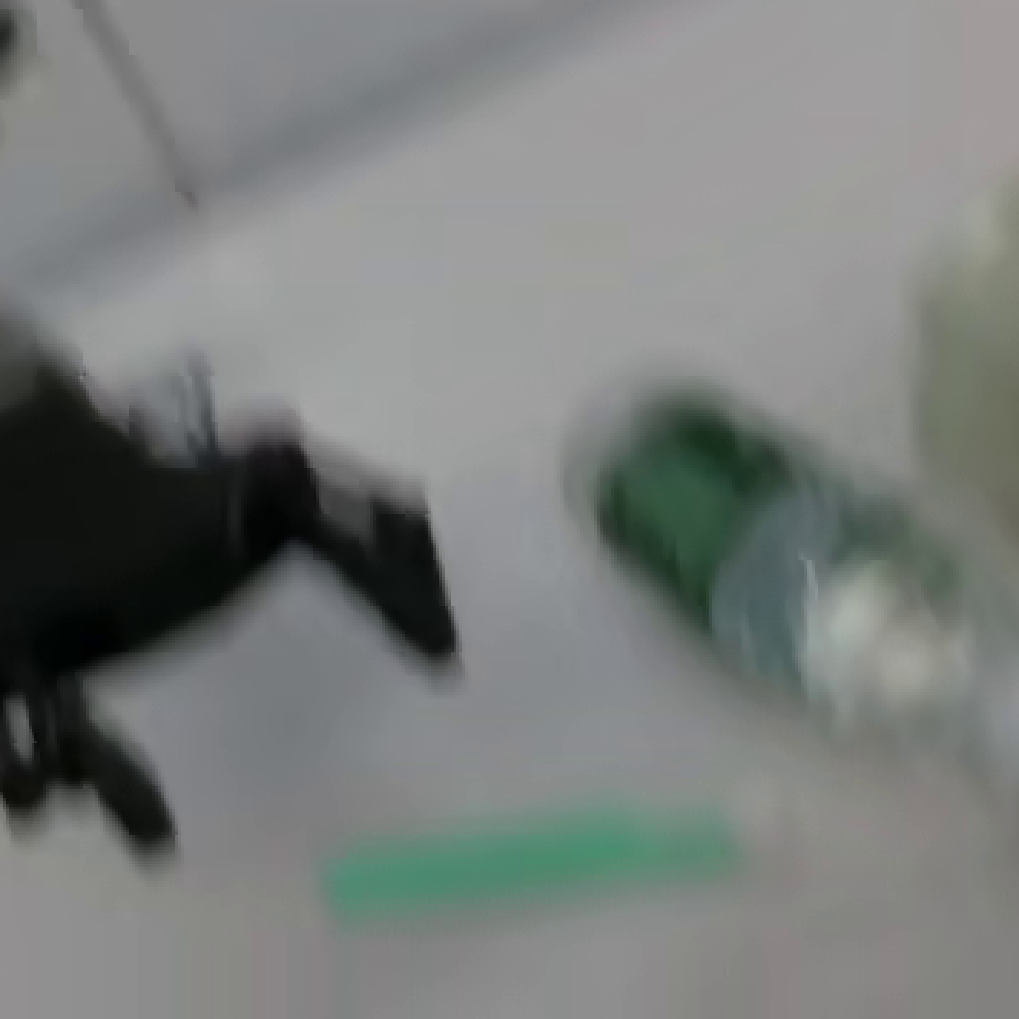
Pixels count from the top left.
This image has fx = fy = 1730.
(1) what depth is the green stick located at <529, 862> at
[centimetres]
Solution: around 47.1 cm
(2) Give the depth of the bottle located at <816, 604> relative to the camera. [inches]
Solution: around 18.2 in
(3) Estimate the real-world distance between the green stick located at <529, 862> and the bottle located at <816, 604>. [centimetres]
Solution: around 10.4 cm
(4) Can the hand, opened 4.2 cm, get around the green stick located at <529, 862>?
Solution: yes
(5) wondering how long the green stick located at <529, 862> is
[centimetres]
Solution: around 11.7 cm
